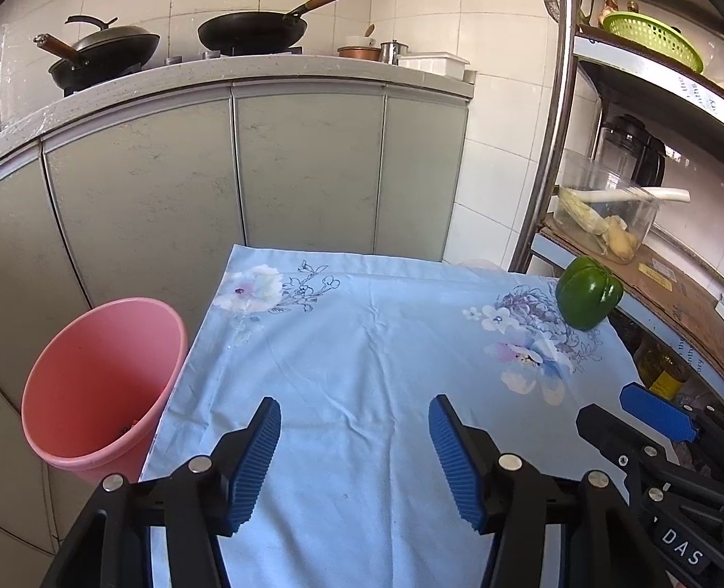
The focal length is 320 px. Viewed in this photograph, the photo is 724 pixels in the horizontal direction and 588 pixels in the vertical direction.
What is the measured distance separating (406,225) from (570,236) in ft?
1.983

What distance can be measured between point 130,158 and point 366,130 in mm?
556

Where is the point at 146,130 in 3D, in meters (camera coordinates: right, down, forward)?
(-0.395, -0.317, 0.431)

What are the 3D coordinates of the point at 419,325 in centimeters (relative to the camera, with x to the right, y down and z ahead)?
(5.9, 3.2, 32.2)

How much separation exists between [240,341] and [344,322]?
10.4 cm

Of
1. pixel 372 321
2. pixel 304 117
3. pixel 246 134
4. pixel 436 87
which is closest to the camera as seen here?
pixel 372 321

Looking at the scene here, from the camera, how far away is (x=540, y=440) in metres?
0.216

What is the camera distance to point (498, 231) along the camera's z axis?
1.017 m

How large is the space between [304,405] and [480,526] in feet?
0.644

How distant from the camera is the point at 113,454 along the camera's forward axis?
0.162m

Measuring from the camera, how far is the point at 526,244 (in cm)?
53.5

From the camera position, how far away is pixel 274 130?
602mm

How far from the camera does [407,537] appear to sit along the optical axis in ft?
0.511

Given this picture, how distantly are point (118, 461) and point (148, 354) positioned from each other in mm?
192

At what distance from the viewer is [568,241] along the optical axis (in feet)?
1.527

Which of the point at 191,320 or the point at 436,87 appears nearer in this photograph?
the point at 191,320

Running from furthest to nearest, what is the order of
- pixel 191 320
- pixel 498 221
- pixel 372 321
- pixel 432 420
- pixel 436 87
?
pixel 498 221, pixel 436 87, pixel 191 320, pixel 372 321, pixel 432 420

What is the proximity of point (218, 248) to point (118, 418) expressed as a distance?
43.6 centimetres

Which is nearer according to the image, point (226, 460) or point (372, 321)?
point (226, 460)

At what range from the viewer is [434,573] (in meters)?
0.134

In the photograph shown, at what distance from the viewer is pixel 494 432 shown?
0.225m

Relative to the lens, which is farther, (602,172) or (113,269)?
(113,269)

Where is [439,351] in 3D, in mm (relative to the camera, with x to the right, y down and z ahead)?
(74, 55, 295)
